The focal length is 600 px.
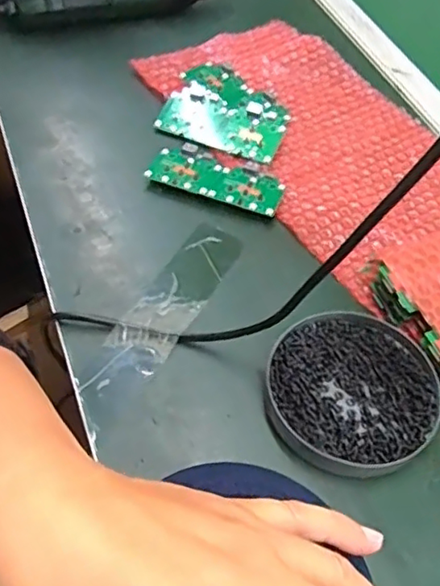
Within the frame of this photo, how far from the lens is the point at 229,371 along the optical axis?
1.412 ft

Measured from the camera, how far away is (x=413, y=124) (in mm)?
592

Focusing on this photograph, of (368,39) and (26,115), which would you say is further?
(368,39)

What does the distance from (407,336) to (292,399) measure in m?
0.10

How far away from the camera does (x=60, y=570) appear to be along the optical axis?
19.5 centimetres

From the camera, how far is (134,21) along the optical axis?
680mm

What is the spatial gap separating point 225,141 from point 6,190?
64.3cm

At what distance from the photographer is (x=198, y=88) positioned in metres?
0.57

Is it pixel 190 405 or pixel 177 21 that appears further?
pixel 177 21

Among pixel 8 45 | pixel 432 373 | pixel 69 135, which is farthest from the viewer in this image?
pixel 8 45

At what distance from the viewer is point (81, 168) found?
0.53 meters

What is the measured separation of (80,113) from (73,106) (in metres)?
0.01

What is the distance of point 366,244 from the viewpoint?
0.48 metres

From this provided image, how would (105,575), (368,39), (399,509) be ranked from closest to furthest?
(105,575), (399,509), (368,39)

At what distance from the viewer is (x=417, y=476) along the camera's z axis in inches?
15.05

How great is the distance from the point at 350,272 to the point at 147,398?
186 mm

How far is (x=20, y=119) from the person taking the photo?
58.7cm

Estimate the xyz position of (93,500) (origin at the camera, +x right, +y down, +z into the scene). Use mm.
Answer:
(-46, 76, 213)

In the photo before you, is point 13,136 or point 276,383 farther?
point 13,136

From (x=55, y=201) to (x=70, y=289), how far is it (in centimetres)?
9.6

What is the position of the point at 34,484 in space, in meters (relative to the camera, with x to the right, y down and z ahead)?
(-0.068, 0.070, 0.213)

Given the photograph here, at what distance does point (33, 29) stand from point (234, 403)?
474 millimetres

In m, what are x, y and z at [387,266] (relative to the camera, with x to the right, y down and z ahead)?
(0.120, -0.019, 0.435)
